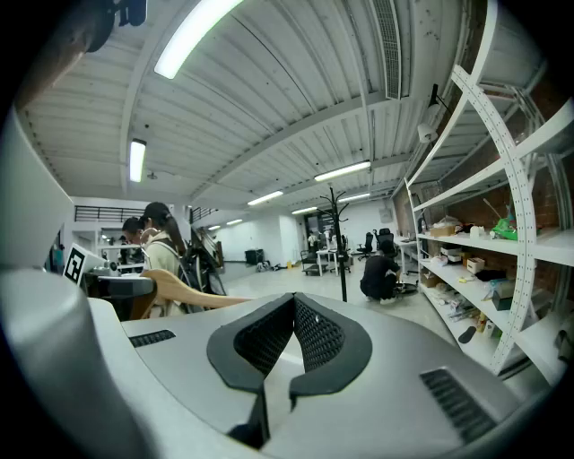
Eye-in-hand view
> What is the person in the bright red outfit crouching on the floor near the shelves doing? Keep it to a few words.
Their outfit is black, not red; just crouching.
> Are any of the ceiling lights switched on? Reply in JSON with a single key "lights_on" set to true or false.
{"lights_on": true}
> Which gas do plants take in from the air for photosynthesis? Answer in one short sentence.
Plants take in carbon dioxide.
> Estimate the distance from the camera to the point at (286,272). Reply in plain English.
The camera is 4.95 m from the point at (286,272).
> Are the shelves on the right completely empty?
No, there are various items on the shelves.
